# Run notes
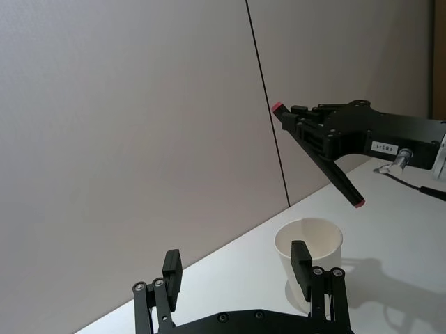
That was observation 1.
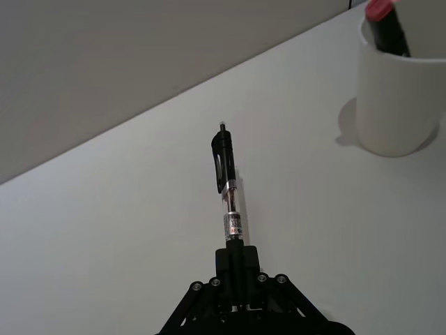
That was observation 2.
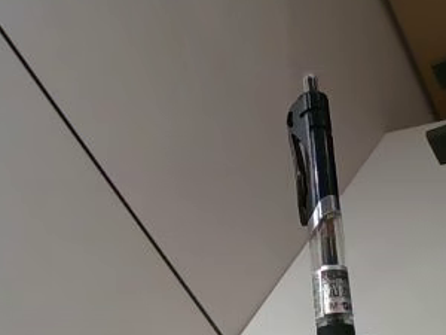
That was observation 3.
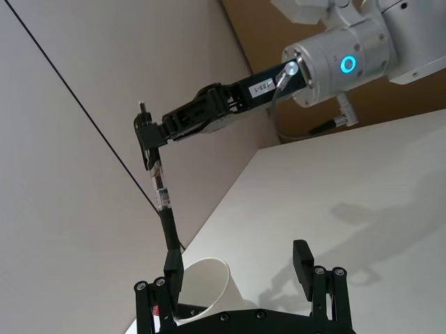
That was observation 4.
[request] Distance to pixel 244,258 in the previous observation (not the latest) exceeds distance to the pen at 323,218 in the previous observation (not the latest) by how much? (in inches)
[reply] 18.2
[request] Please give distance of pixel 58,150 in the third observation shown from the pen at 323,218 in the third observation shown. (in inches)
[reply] 15.0
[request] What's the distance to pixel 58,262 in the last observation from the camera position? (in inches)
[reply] 16.2
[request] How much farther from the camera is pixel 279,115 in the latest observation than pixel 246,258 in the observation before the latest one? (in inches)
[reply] 10.8
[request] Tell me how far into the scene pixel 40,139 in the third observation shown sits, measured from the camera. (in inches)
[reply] 20.1
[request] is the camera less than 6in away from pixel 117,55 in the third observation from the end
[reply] Nope.
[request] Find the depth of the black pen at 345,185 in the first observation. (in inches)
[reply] 11.7
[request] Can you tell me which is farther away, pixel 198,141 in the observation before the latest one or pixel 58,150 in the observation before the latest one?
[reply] pixel 198,141 in the observation before the latest one
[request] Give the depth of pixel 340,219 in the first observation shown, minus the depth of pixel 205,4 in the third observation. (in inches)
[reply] -4.2
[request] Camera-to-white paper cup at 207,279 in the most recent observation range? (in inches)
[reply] 14.1
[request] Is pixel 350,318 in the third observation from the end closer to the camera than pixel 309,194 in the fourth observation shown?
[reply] Yep.
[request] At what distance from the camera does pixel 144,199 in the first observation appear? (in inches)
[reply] 18.5
